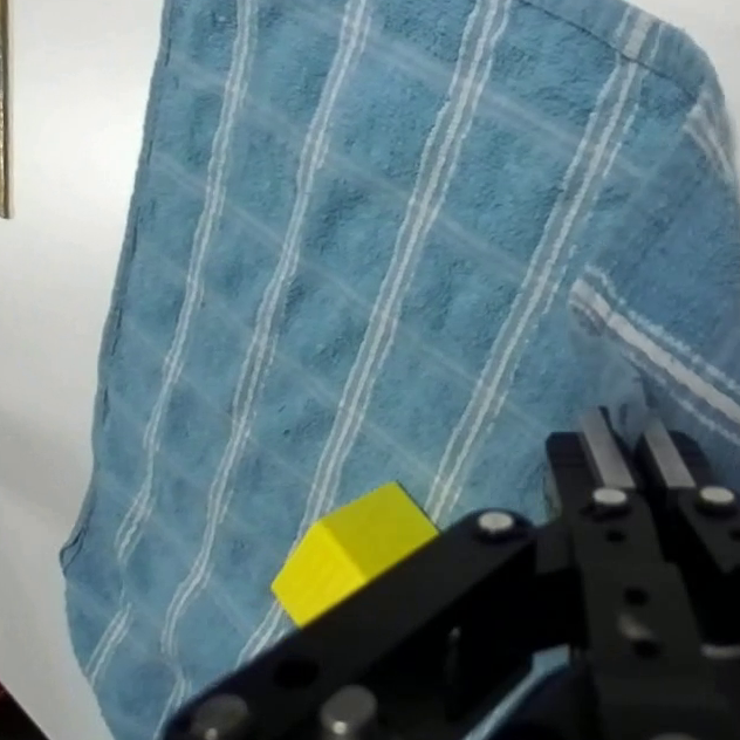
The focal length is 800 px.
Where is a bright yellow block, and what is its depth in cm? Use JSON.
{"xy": [370, 532], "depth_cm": 31.7}
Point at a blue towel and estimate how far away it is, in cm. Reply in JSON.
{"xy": [438, 262], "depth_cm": 30.7}
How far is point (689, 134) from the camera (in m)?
0.243
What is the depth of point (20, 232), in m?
0.496
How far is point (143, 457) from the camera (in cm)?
46.1
